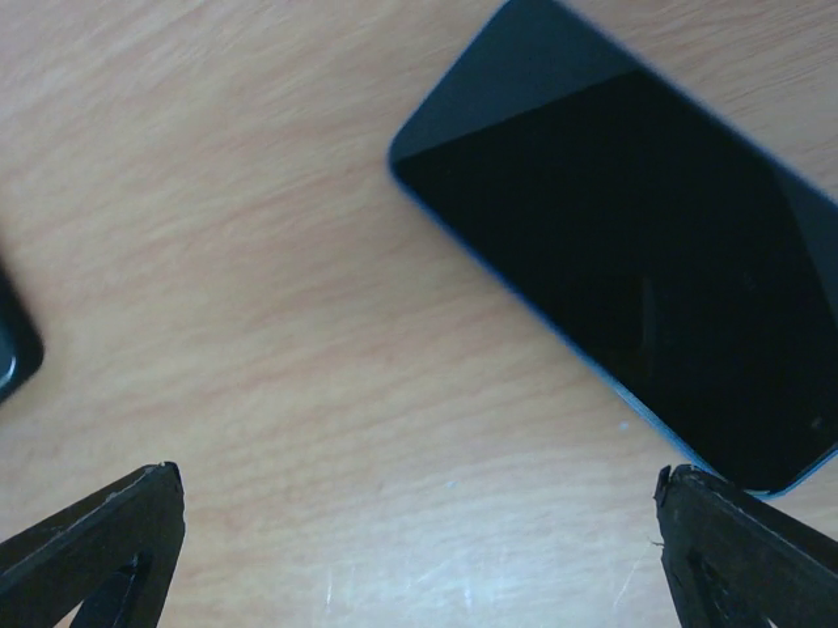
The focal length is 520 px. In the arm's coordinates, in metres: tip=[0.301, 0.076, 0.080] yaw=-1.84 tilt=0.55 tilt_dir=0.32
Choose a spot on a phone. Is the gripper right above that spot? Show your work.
Phone: pixel (673, 251)
Where the gripper would land: (492, 417)
Error right in the image ≈ 0.052 m
Error up in the image ≈ 0.050 m
Image right, in the arm's axes = (cos(yaw), sin(yaw)) = (cos(-1.84), sin(-1.84)) = (-0.266, -0.964)
Image up, in the arm's axes = (-sin(yaw), cos(yaw)) = (0.964, -0.266)
Move = error right × image right + error up × image up = 0.052 × (-0.266, -0.964) + 0.050 × (0.964, -0.266) = (0.034, -0.063) m
New position = tip + move = (0.301, 0.076) + (0.034, -0.063) = (0.335, 0.013) m
Distance to move = √(0.034² + (-0.063)²) = 0.072 m
Lined up (within 0.02 m)? 0.072 ≥ 0.02, so no
